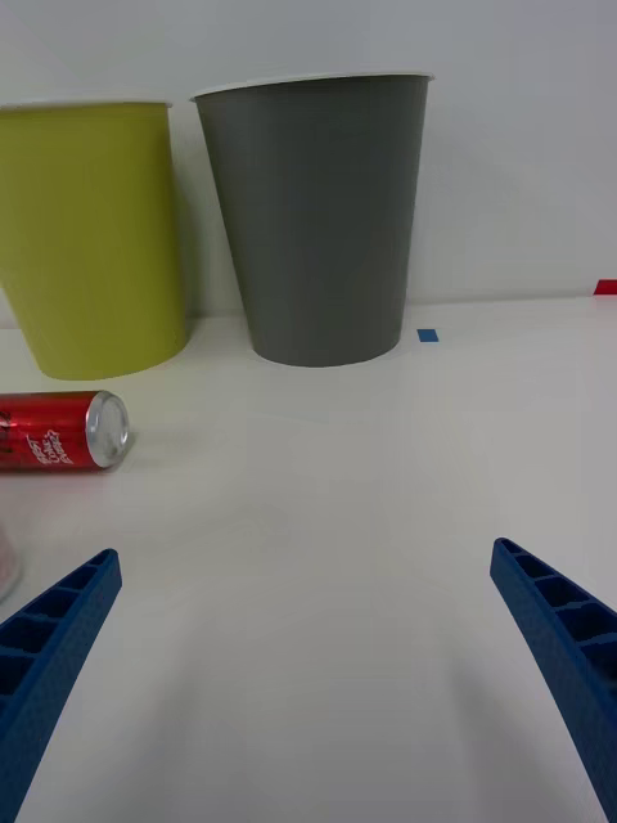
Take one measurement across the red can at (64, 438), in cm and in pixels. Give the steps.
Actual size ≈ 5.2 cm
Edges: (64, 392), (64, 470)
Apparent size = 470 - 392 = 78 px
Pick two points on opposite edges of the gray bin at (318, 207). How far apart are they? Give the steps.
Actual size ≈ 22.9 cm
Edges: (311, 78), (339, 364)
Apparent size = √((339 - 311)² + (364 - 78)²) = 287 px
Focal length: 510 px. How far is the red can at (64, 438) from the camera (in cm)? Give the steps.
Depth = focal length × actual size / apparent size = 510 × 5.2 / 78 = 34.0 cm
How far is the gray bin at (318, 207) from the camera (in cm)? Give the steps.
Depth = focal length × actual size / apparent size = 510 × 22.9 / 287 = 40.7 cm
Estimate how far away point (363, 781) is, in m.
0.173
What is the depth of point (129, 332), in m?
0.477
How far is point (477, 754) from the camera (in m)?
0.178
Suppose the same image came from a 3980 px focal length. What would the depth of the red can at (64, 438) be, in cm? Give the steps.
Depth = focal length × actual size / apparent size = 3980 × 5.2 / 78 = 265.3 cm
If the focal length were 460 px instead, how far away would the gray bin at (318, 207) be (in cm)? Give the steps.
Depth = focal length × actual size / apparent size = 460 × 22.9 / 287 = 36.7 cm
